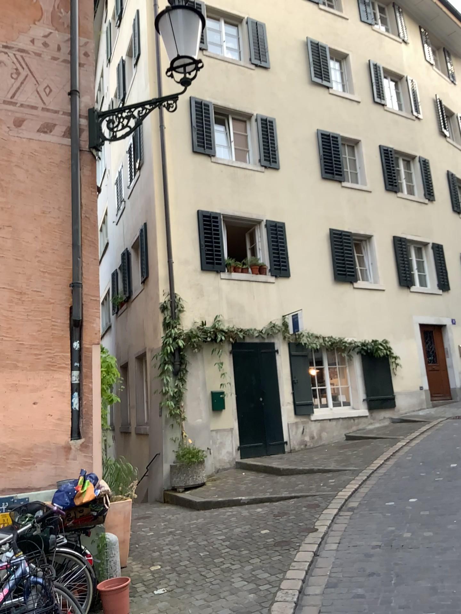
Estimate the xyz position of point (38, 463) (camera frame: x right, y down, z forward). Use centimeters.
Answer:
(-156, 128, 417)

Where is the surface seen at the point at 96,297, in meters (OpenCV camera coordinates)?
(-1.22, -0.07, 4.64)

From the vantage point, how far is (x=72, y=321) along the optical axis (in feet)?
14.9

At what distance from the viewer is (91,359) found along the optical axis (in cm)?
448

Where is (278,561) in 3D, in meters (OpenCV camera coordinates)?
(0.41, 2.25, 4.52)

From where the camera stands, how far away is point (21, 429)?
13.6 feet

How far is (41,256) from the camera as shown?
177 inches

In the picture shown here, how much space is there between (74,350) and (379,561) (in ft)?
10.3

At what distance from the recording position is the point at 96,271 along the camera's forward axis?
185 inches

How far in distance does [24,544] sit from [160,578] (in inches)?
63.0

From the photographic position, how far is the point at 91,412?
4.42 meters

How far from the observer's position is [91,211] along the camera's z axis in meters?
4.80

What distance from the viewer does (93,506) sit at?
12.9 ft

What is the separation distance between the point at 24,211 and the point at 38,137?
79 cm

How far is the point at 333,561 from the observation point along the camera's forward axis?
4.41 m
